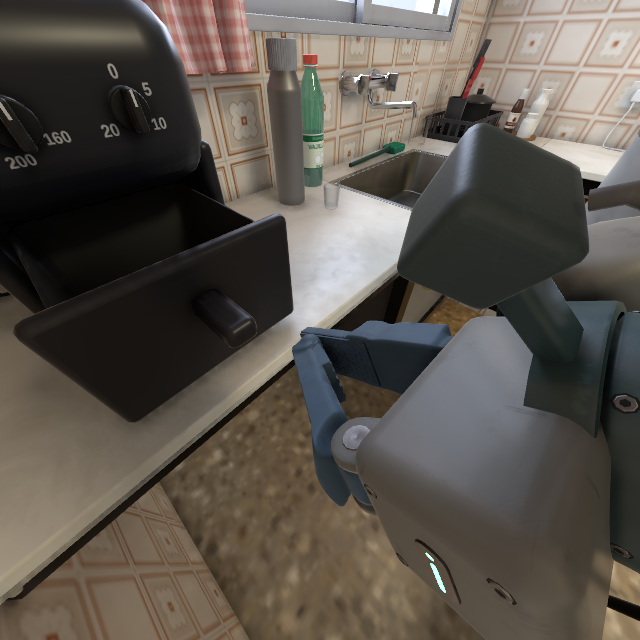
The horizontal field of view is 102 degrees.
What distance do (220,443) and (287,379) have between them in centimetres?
38.3

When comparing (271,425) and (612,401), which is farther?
(271,425)

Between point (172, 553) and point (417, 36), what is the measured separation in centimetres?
181.7

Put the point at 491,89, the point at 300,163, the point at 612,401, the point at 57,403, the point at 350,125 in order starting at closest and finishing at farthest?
the point at 612,401
the point at 57,403
the point at 300,163
the point at 350,125
the point at 491,89

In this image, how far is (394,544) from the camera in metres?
0.074

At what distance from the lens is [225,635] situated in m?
0.599

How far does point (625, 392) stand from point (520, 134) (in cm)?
174.9

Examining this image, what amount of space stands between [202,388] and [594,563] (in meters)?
0.354

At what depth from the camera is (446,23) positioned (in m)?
1.047

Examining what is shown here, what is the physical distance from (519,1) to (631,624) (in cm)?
231.1

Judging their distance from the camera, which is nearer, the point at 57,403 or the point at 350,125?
the point at 57,403

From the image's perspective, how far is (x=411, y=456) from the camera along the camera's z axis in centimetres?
6.0

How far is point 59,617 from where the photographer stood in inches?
11.66

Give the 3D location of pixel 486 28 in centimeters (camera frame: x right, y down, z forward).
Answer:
(80.8, -141.5, 124.9)

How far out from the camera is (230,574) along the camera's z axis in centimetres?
78.3

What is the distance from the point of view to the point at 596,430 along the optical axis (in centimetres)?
5.2

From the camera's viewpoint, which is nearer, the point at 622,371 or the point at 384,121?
the point at 622,371

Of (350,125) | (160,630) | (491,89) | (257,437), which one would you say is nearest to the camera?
(160,630)

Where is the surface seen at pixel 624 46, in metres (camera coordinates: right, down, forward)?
(1.222, -1.098, 1.032)

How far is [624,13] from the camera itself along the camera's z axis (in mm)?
996

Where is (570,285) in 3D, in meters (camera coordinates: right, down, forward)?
(0.077, -0.011, 0.079)

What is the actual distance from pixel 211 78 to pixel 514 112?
4.684 ft

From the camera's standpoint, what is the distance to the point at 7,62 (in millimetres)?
192
